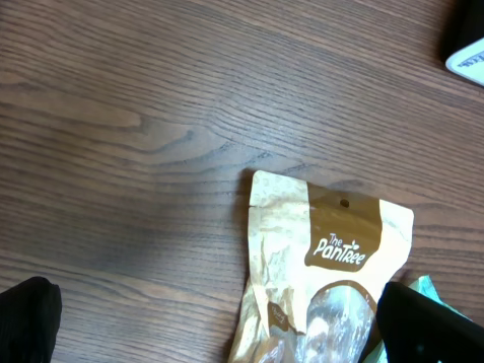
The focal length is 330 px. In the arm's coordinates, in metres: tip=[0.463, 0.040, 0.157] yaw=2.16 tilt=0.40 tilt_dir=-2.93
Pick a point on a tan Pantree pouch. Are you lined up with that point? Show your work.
Tan Pantree pouch: at (331, 236)
Where the gripper would land: (181, 206)
Offset right in the image ≈ 0.105 m
Offset up in the image ≈ -0.017 m
Image right, in the arm's axes = (cos(yaw), sin(yaw)) = (cos(2.16), sin(2.16)) = (-0.556, 0.831)
Image up, in the arm's axes = (-sin(yaw), cos(yaw)) = (-0.831, -0.556)
Move = offset right × image right + offset up × image up = 0.105 × (-0.556, 0.831) + (-0.017) × (-0.831, -0.556) = (-0.044, 0.097) m
Target = tip + move = (0.463, 0.040) + (-0.044, 0.097) = (0.419, 0.137) m
Distance to move = √((-0.044)² + 0.097²) = 0.107 m
Lined up (within 0.02 m)? 0.107 ≥ 0.02, so no
